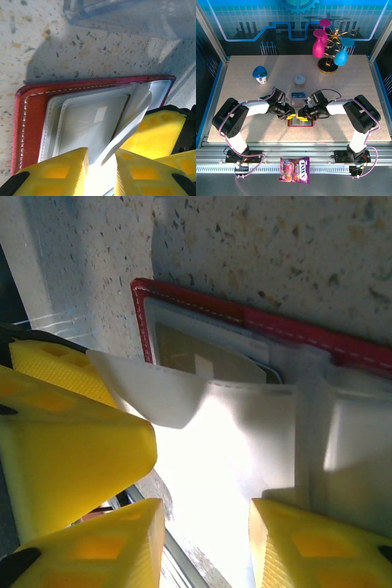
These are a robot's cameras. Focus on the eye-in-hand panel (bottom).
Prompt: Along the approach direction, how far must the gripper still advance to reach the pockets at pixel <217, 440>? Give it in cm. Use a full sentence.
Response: The fingertips would draw level with the pockets at pixel <217, 440> after a forward move of 1.1 centimetres.

